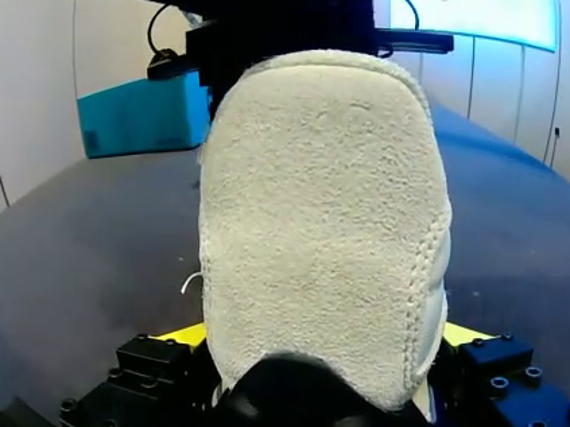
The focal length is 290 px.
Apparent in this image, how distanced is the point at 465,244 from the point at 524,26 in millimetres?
1701

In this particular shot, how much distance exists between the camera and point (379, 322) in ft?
0.212

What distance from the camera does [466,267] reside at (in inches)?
6.43

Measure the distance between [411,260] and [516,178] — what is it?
0.376 m

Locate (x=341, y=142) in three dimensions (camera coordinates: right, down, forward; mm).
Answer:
(14, -18, 67)

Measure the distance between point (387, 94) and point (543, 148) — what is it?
2.604 meters

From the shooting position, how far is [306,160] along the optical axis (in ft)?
0.228

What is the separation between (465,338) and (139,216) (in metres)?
0.283

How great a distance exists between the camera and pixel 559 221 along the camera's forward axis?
0.193 metres

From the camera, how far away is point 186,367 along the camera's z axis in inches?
3.12

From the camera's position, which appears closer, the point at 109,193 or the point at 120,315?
the point at 120,315

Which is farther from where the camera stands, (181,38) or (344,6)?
(181,38)

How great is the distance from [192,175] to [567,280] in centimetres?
41.0

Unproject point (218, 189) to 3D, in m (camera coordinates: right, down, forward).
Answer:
(-0.018, -0.007, 0.078)

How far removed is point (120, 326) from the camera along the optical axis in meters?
0.141

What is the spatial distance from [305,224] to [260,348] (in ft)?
0.117

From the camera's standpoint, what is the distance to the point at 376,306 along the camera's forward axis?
0.213ft

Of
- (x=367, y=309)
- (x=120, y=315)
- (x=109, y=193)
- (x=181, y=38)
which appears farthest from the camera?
(x=181, y=38)

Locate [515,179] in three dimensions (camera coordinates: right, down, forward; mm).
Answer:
(310, -47, 292)

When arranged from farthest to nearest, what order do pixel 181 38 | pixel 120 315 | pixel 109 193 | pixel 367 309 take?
1. pixel 181 38
2. pixel 109 193
3. pixel 120 315
4. pixel 367 309

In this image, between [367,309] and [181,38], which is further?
[181,38]

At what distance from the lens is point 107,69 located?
177.5cm

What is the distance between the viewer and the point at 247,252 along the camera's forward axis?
0.074 meters
